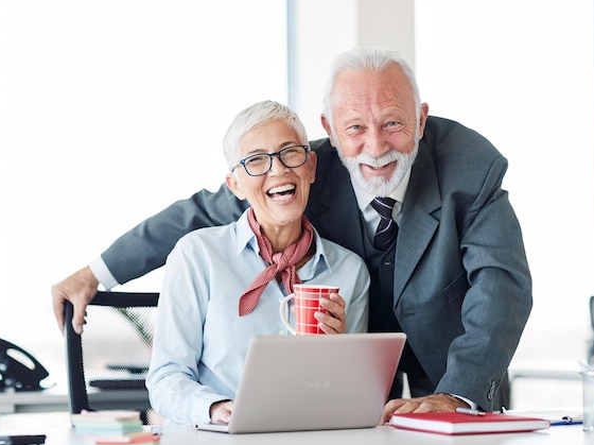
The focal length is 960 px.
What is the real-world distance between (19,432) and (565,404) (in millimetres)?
4067

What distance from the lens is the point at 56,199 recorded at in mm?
3708

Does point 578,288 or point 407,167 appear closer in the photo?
point 407,167

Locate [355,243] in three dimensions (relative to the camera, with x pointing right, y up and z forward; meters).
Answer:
(0.16, -0.06, 2.53)

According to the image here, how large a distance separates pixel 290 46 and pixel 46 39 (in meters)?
1.12

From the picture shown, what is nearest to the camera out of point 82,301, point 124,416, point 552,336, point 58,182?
point 124,416

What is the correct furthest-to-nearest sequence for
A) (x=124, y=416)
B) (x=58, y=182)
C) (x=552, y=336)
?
1. (x=552, y=336)
2. (x=58, y=182)
3. (x=124, y=416)

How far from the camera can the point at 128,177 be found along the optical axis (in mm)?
3875

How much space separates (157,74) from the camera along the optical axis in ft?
13.0

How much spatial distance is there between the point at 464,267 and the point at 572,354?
3.01m

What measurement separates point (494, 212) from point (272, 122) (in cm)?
63

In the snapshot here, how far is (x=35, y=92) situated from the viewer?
3708 mm

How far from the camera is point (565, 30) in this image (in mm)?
5338

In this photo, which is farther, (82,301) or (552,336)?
(552,336)

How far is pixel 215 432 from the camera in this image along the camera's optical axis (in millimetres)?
1635

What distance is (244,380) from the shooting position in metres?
1.53

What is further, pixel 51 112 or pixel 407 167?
pixel 51 112

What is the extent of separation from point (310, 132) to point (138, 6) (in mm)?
891

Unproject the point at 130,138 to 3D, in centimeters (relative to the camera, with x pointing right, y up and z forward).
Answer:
(-67, 34, 389)

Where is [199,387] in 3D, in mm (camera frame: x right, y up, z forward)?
(-206, -349, 2039)

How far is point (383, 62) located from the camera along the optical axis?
249cm

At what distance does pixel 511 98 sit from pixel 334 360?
368cm

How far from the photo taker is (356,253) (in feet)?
8.32
